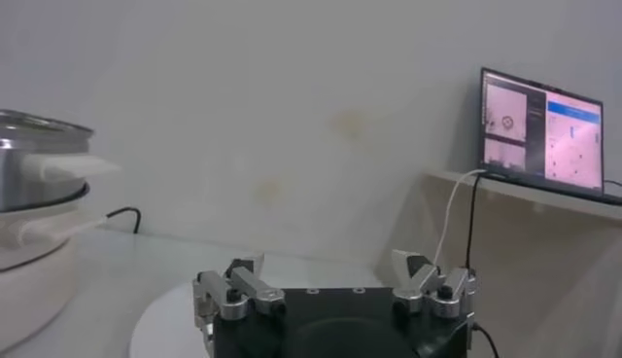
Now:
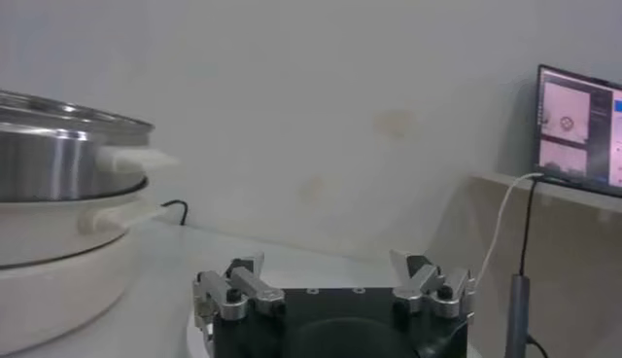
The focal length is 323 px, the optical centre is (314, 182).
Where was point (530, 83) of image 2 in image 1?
[474, 85]
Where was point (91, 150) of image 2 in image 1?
[16, 158]
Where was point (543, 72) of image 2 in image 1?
[485, 75]
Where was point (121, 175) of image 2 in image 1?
[53, 184]
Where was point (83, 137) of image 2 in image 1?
[7, 145]
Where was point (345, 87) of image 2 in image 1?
[300, 88]
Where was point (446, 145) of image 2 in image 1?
[399, 144]
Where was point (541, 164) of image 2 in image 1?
[486, 161]
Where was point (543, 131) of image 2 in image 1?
[487, 130]
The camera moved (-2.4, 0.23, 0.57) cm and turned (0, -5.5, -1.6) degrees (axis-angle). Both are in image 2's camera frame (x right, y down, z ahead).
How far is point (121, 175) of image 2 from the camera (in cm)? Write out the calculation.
In image 1: (53, 184)
Lens distortion: small
With the camera's turn undone = (53, 184) rotated by (0, 5.5, 1.6) degrees = (101, 177)
Shift in x = 101 - 121 = -20 px
Pixels from centre = 101 - 314 = -213 px
Depth = (focal length × move right - pixels from centre × move ahead) / shift = (323 × (-2.4) - (-213) × 0.57) / (-20) = (-775.2 - (-121.41)) / (-20) = -653.79 / (-20) = 32.7 cm
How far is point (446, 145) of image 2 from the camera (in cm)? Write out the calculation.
In image 1: (399, 144)
Lens distortion: small
With the camera's turn undone = (399, 144) rotated by (0, 5.5, 1.6) degrees = (434, 146)
Shift in x = 434 - 446 = -12 px
Pixels from centre = 434 - 314 = 120 px
Depth = (focal length × move right - pixels from centre × move ahead) / shift = (323 × (-2.4) - 120 × 0.57) / (-12) = (-775.2 - 68.4) / (-12) = -843.6 / (-12) = 70.3 cm
